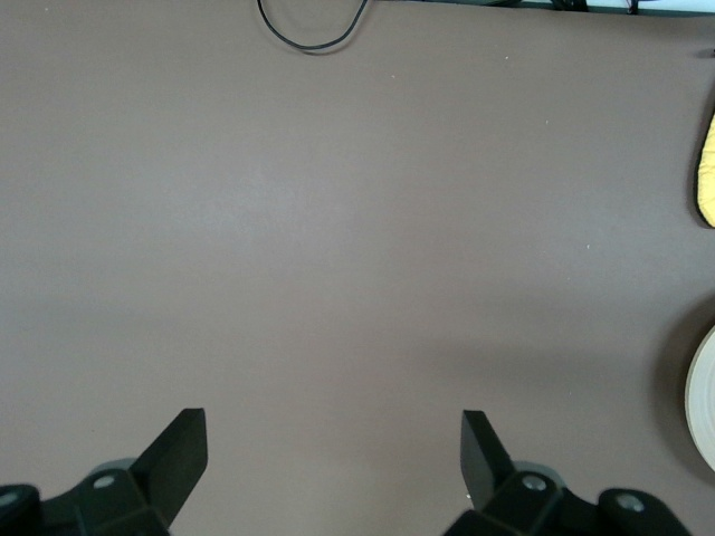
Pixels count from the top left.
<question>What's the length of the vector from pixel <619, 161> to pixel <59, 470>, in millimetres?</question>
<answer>941 millimetres.</answer>
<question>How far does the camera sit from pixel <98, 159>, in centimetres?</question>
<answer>63.5 centimetres.</answer>
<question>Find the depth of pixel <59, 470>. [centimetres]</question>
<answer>66.6 centimetres.</answer>
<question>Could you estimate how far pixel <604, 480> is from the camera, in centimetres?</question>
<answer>60.7 centimetres.</answer>
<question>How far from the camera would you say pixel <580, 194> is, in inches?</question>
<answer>23.2 inches.</answer>
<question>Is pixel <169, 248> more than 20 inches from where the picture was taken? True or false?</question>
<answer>True.</answer>
